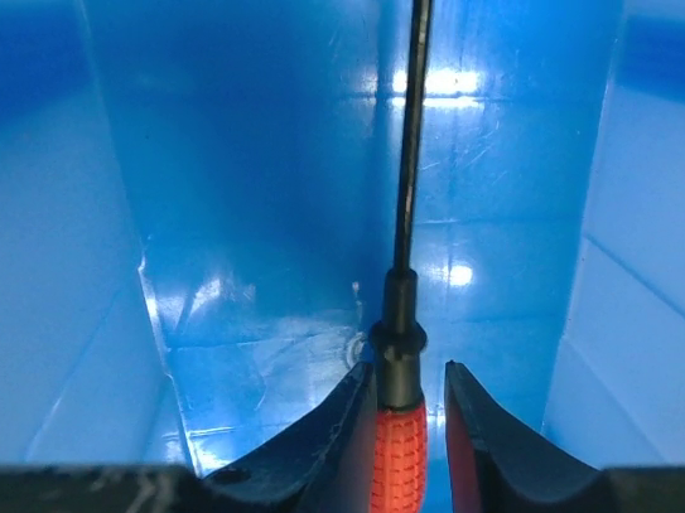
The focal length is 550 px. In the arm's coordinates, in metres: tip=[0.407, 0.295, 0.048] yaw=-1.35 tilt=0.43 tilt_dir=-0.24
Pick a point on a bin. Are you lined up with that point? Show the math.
Bin: at (684, 208)
Spot straight below the gripper: (404, 350)
Gap right in the image ≈ 0.061 m
Gap up in the image ≈ 0.047 m
Image right, in the arm's axes = (cos(yaw), sin(yaw)) = (cos(-1.35), sin(-1.35)) = (0.219, -0.976)
Image up, in the arm's axes = (-sin(yaw), cos(yaw)) = (0.976, 0.219)
Move = gap right × image right + gap up × image up = 0.061 × (0.219, -0.976) + 0.047 × (0.976, 0.219) = (0.059, -0.049) m
New position = tip + move = (0.407, 0.295) + (0.059, -0.049) = (0.466, 0.246) m
Distance to move = √(0.059² + (-0.049)²) = 0.077 m
Lined up (within 0.02 m)? 0.077 ≥ 0.02, so no
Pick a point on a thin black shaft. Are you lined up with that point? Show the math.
Thin black shaft: at (416, 95)
Spot straight below the gripper: (404, 350)
Gap right in the image ≈ 0.005 m
Gap up in the image ≈ 0.068 m
Image right, in the arm's axes = (cos(yaw), sin(yaw)) = (cos(-1.35), sin(-1.35)) = (0.219, -0.976)
Image up, in the arm's axes = (-sin(yaw), cos(yaw)) = (0.976, 0.219)
Move = gap right × image right + gap up × image up = 0.005 × (0.219, -0.976) + 0.068 × (0.976, 0.219) = (0.067, 0.010) m
New position = tip + move = (0.407, 0.295) + (0.067, 0.010) = (0.474, 0.305) m
Distance to move = √(0.067² + 0.010²) = 0.068 m
Lined up (within 0.02 m)? 0.068 ≥ 0.02, so no
